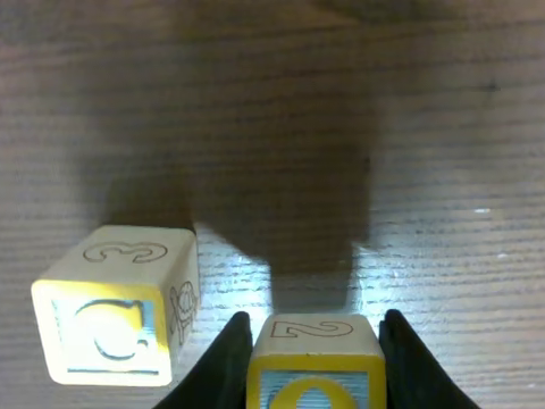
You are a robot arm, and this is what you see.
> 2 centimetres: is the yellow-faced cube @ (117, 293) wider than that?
yes
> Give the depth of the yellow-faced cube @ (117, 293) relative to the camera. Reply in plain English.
Somewhere near 8.2 centimetres.
